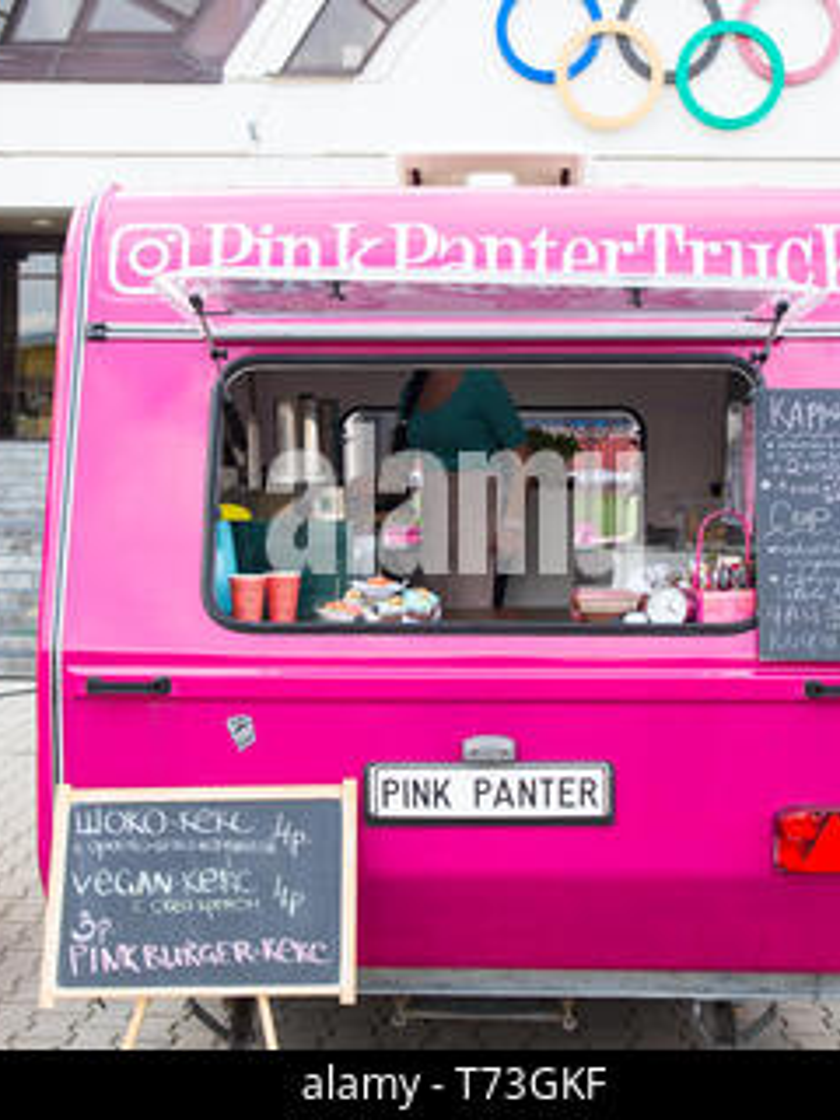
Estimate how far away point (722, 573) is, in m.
3.342
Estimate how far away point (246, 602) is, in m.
3.414
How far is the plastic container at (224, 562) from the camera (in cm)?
340.4
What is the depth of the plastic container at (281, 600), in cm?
350.2
